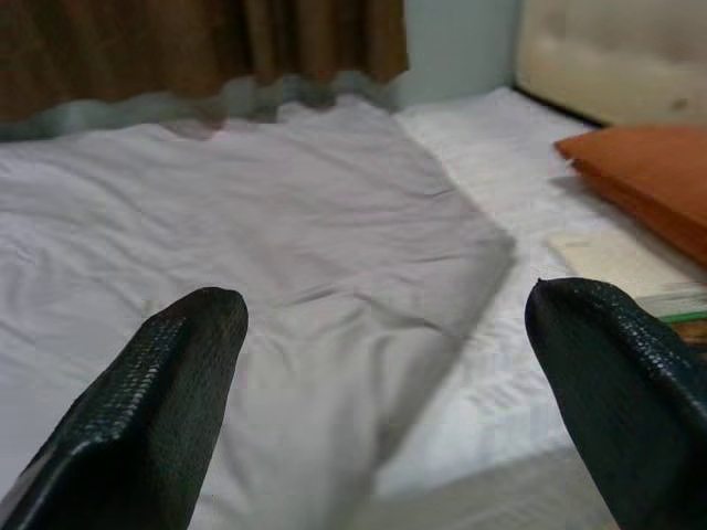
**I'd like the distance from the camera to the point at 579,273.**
0.579m

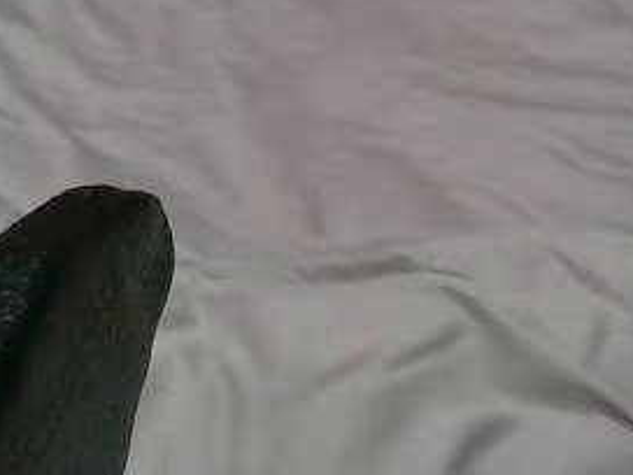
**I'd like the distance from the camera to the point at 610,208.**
0.501m

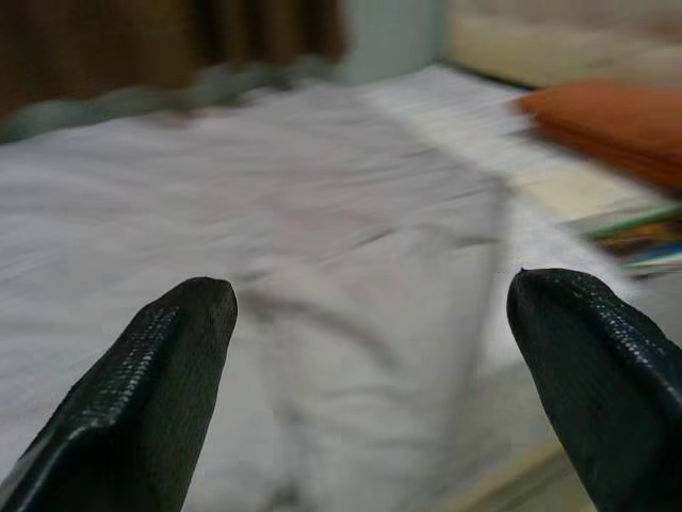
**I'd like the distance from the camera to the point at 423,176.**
0.774m

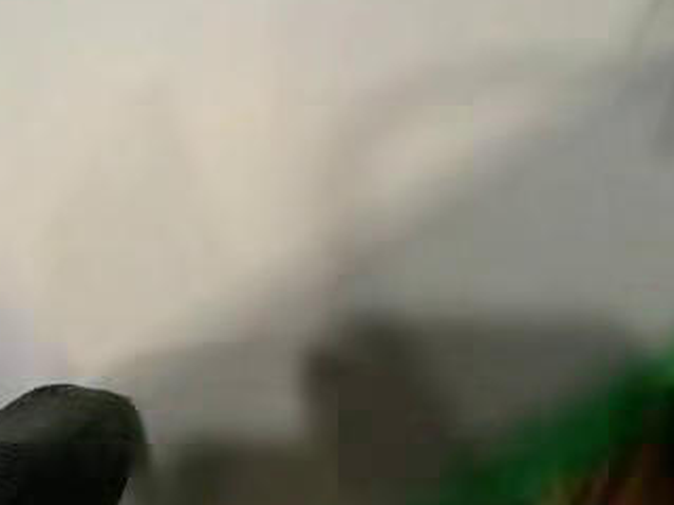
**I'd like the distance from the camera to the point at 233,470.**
0.108m

